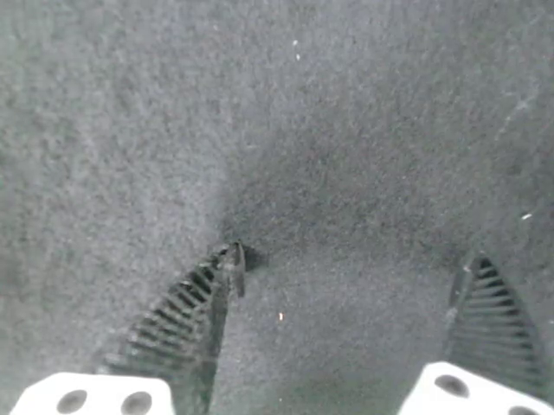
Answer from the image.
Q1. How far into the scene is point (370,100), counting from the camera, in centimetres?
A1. 10.3 cm

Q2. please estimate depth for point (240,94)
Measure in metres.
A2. 0.102 m

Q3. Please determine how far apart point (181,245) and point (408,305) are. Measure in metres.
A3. 0.075 m

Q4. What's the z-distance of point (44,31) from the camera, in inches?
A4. 3.7 in

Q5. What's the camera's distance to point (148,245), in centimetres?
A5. 11.8 cm

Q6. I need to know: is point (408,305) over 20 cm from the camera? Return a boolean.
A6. False

